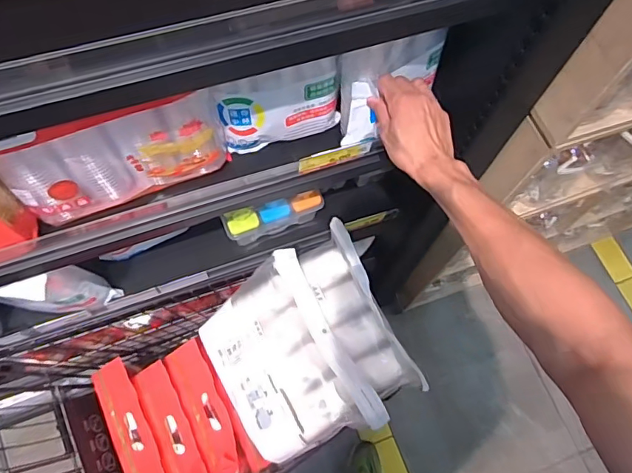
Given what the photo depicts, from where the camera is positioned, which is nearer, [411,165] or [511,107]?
[411,165]

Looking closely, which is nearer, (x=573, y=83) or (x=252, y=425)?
(x=573, y=83)

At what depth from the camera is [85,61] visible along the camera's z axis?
0.53 meters

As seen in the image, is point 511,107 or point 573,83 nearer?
point 573,83

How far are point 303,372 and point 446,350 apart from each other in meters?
0.78

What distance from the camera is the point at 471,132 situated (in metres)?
0.71

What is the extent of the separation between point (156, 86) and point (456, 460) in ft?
4.34

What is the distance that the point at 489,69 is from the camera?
0.62 metres

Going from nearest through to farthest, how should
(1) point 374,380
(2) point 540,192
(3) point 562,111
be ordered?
(3) point 562,111, (1) point 374,380, (2) point 540,192

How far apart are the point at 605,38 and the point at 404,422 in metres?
1.18

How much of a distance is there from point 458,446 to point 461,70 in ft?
3.77

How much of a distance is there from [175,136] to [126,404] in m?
0.56

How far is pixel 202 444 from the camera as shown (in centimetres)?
87.7

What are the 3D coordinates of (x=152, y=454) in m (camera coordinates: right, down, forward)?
(-0.297, 0.396, 0.881)

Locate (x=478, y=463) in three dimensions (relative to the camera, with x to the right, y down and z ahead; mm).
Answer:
(472, 659, 1412)

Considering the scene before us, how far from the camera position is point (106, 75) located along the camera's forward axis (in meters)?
0.54

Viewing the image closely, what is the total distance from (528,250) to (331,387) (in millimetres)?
417

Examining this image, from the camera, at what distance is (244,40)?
57.6 centimetres

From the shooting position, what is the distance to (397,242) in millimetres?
1371

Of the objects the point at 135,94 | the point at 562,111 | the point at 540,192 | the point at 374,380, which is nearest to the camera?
the point at 135,94

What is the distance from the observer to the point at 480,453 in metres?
1.42

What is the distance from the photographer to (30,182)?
58.0cm

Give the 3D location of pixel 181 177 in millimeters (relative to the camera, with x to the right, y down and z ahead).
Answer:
(-188, -83, 681)
